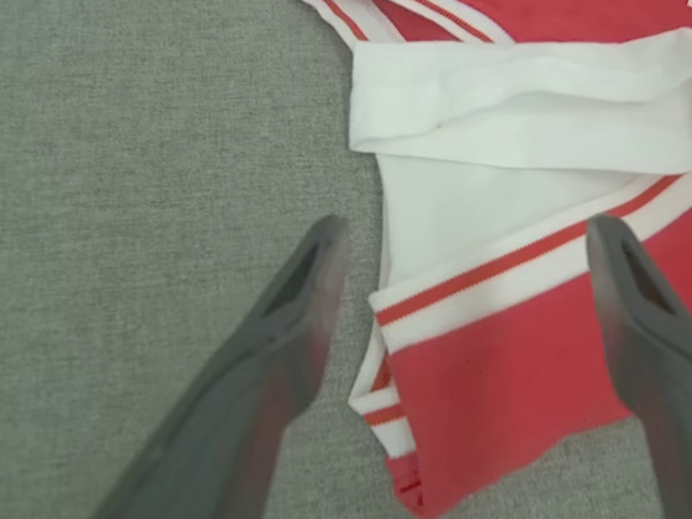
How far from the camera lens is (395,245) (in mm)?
162

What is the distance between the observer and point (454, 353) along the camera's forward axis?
0.491 ft

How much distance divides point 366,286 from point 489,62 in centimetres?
7.4

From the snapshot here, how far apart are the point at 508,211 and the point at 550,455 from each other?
63mm

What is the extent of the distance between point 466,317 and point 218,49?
0.360 feet

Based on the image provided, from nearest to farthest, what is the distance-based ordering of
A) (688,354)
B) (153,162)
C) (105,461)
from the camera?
(688,354) → (105,461) → (153,162)

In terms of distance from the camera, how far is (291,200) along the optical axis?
0.168m

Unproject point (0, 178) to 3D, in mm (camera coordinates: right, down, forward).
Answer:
(-89, -22, 170)

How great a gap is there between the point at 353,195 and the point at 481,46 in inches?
2.43

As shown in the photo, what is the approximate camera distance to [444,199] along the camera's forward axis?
0.164 meters

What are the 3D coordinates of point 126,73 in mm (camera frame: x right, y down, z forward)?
(-63, -54, 181)

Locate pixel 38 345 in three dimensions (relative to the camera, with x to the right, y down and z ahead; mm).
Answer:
(-70, 19, 157)

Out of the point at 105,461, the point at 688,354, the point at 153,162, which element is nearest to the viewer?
the point at 688,354

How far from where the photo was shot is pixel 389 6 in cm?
18.9

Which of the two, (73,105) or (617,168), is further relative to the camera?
(73,105)

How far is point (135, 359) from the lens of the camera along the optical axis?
15.6 cm

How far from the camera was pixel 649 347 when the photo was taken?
73 millimetres

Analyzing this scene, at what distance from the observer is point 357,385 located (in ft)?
0.503

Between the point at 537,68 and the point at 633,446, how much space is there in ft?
0.343

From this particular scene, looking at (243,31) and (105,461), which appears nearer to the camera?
(105,461)

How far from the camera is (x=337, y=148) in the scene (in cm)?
17.3

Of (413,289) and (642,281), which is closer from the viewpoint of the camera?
(642,281)

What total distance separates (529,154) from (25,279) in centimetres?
13.2
